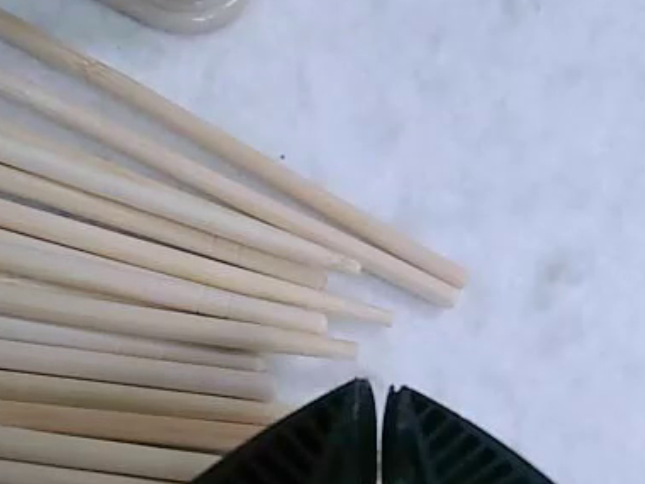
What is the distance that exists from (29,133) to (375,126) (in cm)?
8.1

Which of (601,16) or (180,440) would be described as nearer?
(180,440)

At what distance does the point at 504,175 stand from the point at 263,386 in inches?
3.36

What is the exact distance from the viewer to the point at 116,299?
0.18 m

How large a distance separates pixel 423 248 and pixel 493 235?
0.02 meters

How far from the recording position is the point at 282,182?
0.19m

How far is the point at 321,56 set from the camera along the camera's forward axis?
8.18 inches

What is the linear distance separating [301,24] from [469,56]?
0.155ft

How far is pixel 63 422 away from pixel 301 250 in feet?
0.21

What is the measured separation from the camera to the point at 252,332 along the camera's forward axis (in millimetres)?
178

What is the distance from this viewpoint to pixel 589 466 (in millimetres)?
177

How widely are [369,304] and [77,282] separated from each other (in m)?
0.07

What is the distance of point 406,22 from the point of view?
217mm

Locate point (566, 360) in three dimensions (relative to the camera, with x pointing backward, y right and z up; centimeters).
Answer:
(-18.6, 6.1, -3.0)

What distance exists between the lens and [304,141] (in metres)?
0.20

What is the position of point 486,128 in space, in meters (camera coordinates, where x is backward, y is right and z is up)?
(-0.208, 0.045, 0.031)

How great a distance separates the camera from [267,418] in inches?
6.75

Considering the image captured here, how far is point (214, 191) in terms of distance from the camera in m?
0.19

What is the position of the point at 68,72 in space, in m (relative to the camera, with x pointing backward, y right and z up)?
(-0.193, -0.059, 0.039)
